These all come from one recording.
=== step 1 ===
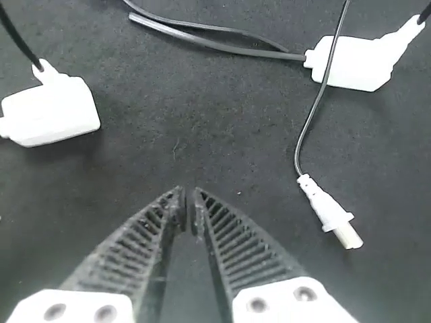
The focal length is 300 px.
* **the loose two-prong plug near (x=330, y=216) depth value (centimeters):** 19.0
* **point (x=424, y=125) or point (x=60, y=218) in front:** point (x=60, y=218)
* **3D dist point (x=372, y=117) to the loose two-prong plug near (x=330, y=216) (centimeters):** 8.4
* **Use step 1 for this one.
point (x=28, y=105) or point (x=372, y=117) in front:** point (x=28, y=105)
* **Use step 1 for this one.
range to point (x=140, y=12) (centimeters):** 22.2
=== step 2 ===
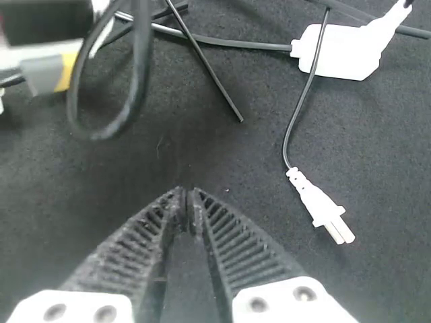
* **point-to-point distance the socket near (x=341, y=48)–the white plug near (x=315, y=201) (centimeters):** 9.8
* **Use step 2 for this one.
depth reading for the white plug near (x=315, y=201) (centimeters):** 18.5
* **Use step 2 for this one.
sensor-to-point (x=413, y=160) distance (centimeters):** 20.8
